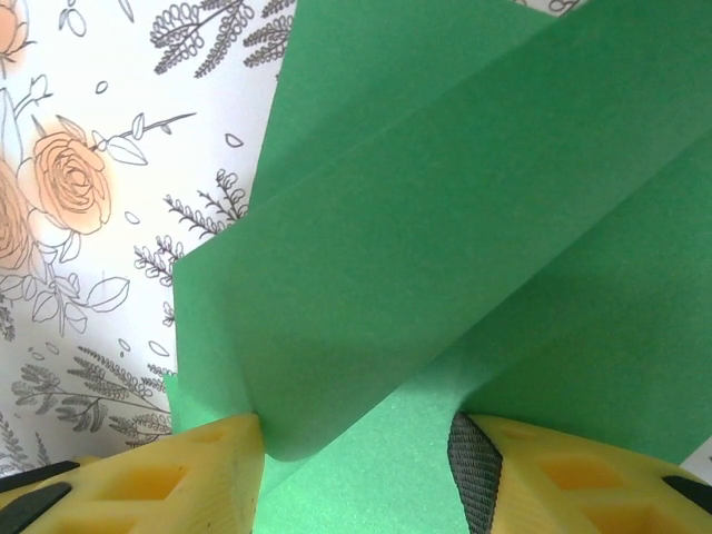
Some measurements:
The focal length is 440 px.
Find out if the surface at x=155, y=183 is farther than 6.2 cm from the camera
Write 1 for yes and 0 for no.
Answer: 1
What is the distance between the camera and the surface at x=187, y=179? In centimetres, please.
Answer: The surface at x=187, y=179 sits about 9.6 cm away.
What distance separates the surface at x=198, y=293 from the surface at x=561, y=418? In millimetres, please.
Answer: 84 mm
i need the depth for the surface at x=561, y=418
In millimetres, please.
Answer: Around 84 mm.
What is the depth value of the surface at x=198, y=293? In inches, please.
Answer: Roughly 4.1 in from the viewpoint.
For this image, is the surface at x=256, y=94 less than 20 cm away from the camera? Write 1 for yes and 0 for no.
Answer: 1
